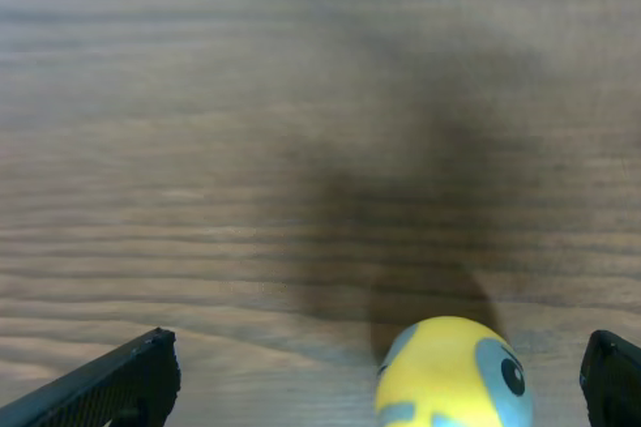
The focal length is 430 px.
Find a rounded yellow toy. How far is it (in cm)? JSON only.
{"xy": [453, 392], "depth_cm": 13.5}
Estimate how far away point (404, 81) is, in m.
0.245
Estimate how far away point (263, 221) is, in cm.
22.7
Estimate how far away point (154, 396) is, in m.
0.089
